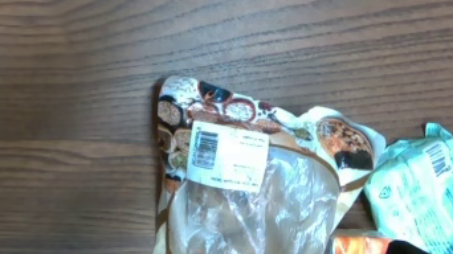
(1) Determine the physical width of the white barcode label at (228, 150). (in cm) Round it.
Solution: 5 cm
